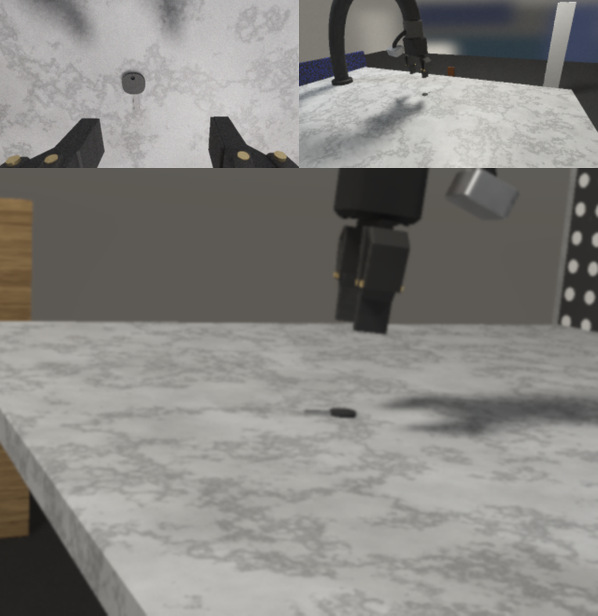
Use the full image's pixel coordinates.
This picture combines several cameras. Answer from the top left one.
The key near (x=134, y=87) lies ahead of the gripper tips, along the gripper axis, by 0.073 m.
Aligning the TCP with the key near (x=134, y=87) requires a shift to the left.
